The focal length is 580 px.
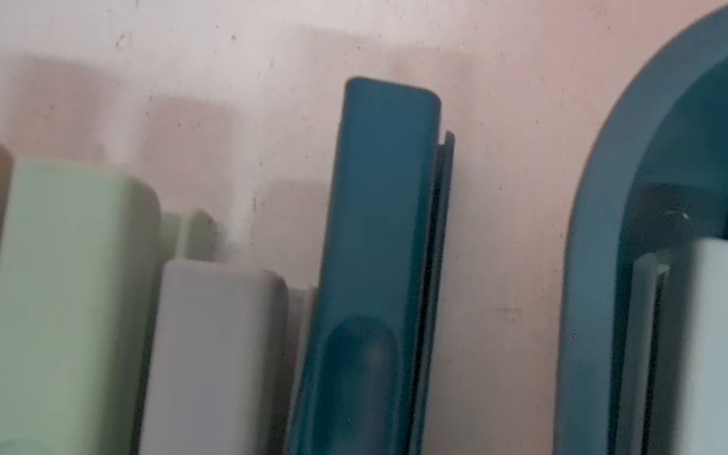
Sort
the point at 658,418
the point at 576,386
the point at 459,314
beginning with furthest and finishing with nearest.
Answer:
the point at 459,314
the point at 658,418
the point at 576,386

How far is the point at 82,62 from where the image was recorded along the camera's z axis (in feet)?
0.568

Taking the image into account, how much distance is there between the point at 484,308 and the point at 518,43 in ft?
0.232

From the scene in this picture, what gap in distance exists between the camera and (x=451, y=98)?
16.4 cm

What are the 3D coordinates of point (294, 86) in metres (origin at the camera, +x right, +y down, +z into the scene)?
(-0.015, -0.033, 0.168)

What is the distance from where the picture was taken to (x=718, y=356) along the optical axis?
0.113 meters

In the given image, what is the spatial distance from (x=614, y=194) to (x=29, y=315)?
0.341 feet

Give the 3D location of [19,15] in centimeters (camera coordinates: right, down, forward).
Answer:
(-7.5, -4.4, 17.7)

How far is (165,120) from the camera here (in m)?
0.168

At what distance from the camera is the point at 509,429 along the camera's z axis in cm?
14.5

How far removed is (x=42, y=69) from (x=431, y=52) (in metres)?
0.091

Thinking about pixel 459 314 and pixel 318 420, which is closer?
pixel 318 420

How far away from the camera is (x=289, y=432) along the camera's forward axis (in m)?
0.123

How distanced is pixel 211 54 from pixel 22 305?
0.074m

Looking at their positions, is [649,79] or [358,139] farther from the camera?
[358,139]

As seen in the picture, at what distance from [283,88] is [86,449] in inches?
3.53

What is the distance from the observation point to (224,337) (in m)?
0.122

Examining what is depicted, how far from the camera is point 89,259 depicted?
126 mm

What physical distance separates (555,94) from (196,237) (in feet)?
0.320

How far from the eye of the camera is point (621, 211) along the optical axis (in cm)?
8.9

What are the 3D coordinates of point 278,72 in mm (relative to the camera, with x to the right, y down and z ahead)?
(-18, -36, 169)

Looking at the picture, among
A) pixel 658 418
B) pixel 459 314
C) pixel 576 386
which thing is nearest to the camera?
pixel 576 386

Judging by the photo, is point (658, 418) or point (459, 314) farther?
point (459, 314)
